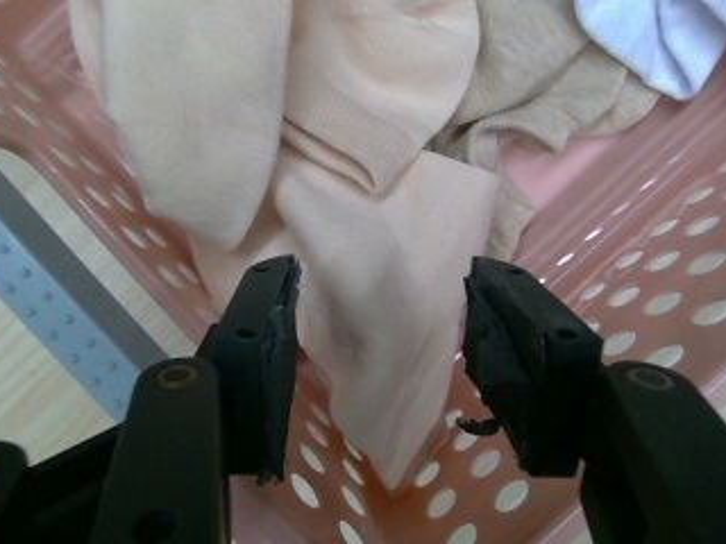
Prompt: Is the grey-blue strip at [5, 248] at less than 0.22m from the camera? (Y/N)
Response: Y

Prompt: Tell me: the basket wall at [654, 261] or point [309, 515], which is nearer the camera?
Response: point [309, 515]

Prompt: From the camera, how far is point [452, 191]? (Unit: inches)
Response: roughly 5.4in

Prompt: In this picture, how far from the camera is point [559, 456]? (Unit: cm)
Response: roughly 7.7cm

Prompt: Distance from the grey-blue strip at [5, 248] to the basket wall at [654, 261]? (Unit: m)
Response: roughly 0.164m

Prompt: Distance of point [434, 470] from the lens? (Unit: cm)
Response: roughly 13.8cm

